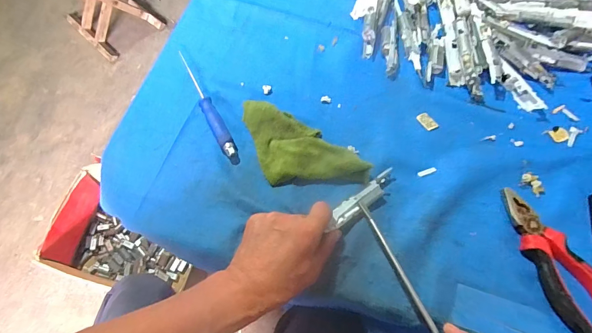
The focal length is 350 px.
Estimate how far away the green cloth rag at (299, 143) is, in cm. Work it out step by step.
Edge pixels: (243, 107), (368, 178)
True size across the view: about 17.4 cm
Apparent size = sqrt((368 - 243)^2 + (178 - 107)^2) = 144 px
Depth = focal length * true size / apparent size = 350 * 17.4 / 144 = 42.3 cm
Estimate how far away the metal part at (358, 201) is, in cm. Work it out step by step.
Edge pixels: (329, 227), (391, 179)
True size across the view: about 8.9 cm
Apparent size = sqrt((391 - 329)^2 + (227 - 179)^2) = 78 px
Depth = focal length * true size / apparent size = 350 * 8.9 / 78 = 39.9 cm
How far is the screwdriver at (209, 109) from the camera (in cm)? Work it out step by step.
Edge pixels: (181, 53), (236, 164)
True size across the view: about 16.6 cm
Apparent size = sqrt((236 - 181)^2 + (164 - 53)^2) = 124 px
Depth = focal length * true size / apparent size = 350 * 16.6 / 124 = 46.9 cm
